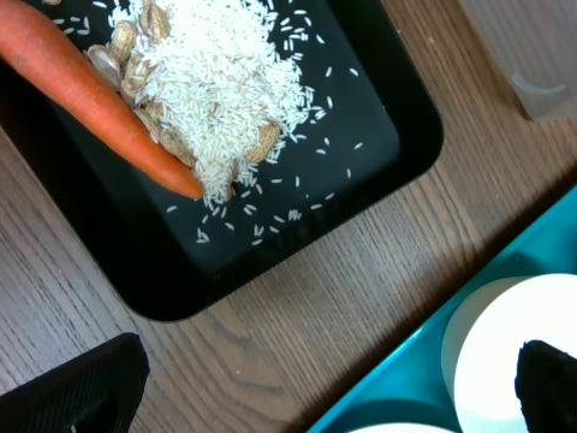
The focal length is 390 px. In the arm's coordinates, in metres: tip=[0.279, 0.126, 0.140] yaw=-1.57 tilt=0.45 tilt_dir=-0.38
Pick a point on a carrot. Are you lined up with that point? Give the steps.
Carrot: at (21, 34)
Spot straight below the gripper: (288, 262)
Offset right in the image ~ -0.128 m
Offset up in the image ~ 0.113 m
Image right, in the arm's axes = (cos(yaw), sin(yaw)) = (cos(-1.57), sin(-1.57)) = (0.001, -1.000)
Image up, in the arm's axes = (-sin(yaw), cos(yaw)) = (1.000, 0.001)
Move = offset right * image right + offset up * image up = -0.128 * (0.001, -1.000) + 0.113 * (1.000, 0.001) = (0.113, 0.128) m
Goal = tip + move = (0.279, 0.126) + (0.113, 0.128) = (0.392, 0.254) m
Distance to move = sqrt(0.113**2 + 0.128**2) = 0.171 m
Lined up (within 0.02 m)? 0.171 >= 0.02, so no
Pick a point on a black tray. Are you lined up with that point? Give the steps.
Black tray: at (172, 274)
Spot straight below the gripper: (288, 262)
Offset right in the image ~ -0.067 m
Offset up in the image ~ -0.007 m
Image right, in the arm's axes = (cos(yaw), sin(yaw)) = (cos(-1.57), sin(-1.57)) = (0.001, -1.000)
Image up, in the arm's axes = (-sin(yaw), cos(yaw)) = (1.000, 0.001)
Move = offset right * image right + offset up * image up = -0.067 * (0.001, -1.000) + (-0.007) * (1.000, 0.001) = (-0.007, 0.067) m
Goal = tip + move = (0.279, 0.126) + (-0.007, 0.067) = (0.272, 0.193) m
Distance to move = sqrt((-0.007)**2 + 0.067**2) = 0.067 m
Lined up (within 0.02 m)? 0.067 >= 0.02, so no
